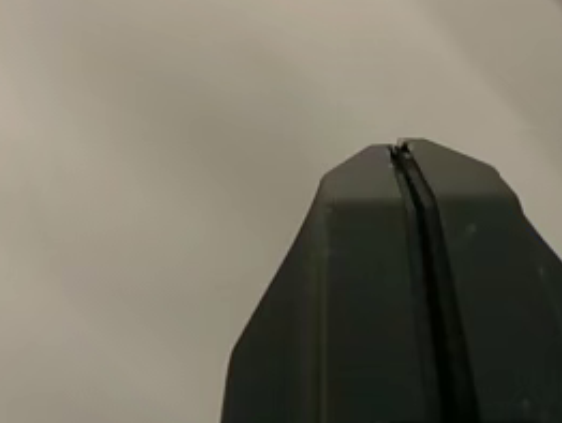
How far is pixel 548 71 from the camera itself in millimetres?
218

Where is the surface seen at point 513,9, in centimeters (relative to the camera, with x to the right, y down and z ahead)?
(6.2, -5.4, 21.8)

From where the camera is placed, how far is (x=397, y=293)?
0.066 m

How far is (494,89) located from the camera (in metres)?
0.213

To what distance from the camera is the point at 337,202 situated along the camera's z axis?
0.075 m

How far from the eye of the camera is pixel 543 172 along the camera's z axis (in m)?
0.215

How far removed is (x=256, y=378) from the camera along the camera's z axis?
0.214 ft

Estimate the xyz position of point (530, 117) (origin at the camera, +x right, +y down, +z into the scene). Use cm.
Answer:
(6.5, -2.5, 21.5)

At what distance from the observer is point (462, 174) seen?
0.078 m

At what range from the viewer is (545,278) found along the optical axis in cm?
6.6

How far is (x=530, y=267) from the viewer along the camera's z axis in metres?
0.067
